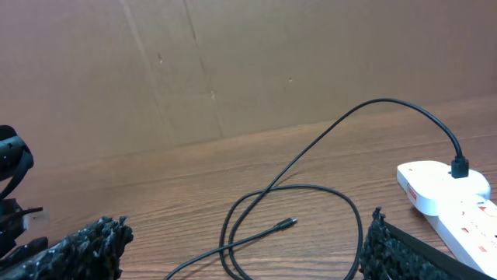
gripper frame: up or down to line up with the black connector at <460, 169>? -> The gripper should go down.
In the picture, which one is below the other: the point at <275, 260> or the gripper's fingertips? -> In the picture, the point at <275, 260> is below the gripper's fingertips.
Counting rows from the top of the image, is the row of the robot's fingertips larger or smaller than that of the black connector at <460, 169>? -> The row number is larger for the robot's fingertips.
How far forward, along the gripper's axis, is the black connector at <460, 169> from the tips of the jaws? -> 0.153 metres in the pointing direction.
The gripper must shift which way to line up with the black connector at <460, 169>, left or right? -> The black connector at <460, 169>? right.
